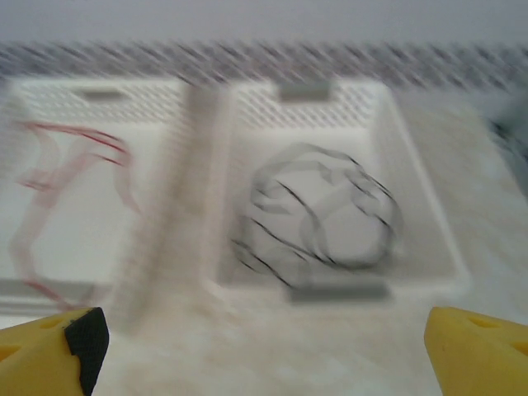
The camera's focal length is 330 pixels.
Input: Advance the TCP 100 cm along its approach direction: would it remain short of the white basket at column 358, row 121? True or false?
Output: False.
Input: Do I correct left or right to get aligned with the white basket at column 358, row 121?
Output: right
